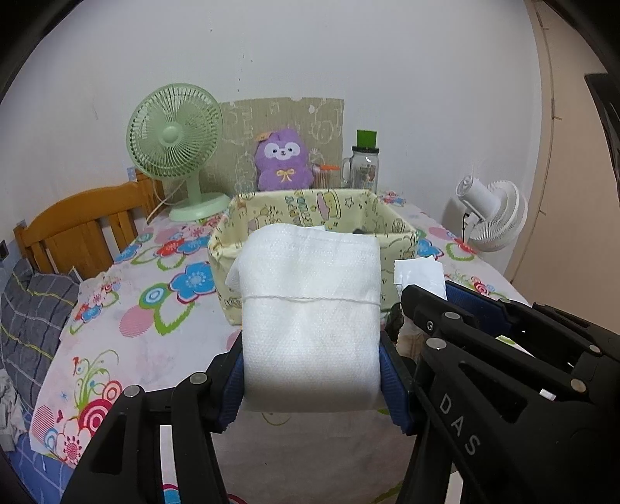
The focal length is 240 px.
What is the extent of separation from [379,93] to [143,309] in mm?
784

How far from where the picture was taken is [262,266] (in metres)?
0.10

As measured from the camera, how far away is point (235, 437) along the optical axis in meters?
0.14

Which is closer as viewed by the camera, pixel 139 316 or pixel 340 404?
pixel 340 404

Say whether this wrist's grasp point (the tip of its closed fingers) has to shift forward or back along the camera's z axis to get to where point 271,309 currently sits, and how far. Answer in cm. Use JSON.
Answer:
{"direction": "back", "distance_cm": 3.5}

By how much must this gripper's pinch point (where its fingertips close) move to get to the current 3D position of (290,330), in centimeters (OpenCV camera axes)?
(-0.9, -1.0, -3.6)

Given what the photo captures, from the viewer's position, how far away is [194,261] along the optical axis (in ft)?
1.14

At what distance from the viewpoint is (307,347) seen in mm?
93

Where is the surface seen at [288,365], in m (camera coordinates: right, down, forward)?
(-0.009, 0.038, 0.090)

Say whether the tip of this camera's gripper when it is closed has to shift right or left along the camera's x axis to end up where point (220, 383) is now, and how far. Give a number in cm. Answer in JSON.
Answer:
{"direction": "left", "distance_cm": 3.2}

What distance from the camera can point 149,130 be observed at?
0.33 metres

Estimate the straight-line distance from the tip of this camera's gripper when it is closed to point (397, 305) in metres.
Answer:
0.13

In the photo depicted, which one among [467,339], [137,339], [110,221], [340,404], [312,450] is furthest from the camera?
[110,221]

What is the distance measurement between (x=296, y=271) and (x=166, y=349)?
0.658 feet

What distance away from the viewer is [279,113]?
1.819ft

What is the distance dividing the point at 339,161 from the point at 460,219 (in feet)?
1.94

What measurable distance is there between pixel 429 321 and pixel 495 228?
30.11 inches

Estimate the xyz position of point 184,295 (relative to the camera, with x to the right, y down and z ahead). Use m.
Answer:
(-0.170, 0.032, 0.282)

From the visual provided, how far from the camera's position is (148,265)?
34.2cm

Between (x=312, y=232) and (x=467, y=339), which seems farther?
(x=312, y=232)

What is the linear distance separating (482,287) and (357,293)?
0.30 metres

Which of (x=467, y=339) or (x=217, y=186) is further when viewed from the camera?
(x=217, y=186)

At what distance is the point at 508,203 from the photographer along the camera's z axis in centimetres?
56.7

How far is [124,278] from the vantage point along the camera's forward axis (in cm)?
30.7

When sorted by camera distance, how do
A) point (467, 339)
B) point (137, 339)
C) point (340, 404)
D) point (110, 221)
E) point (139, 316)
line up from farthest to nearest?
point (110, 221)
point (139, 316)
point (137, 339)
point (340, 404)
point (467, 339)

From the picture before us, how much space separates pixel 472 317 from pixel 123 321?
1.147ft

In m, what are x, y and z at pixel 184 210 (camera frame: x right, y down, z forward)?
(-0.310, -0.147, 0.505)
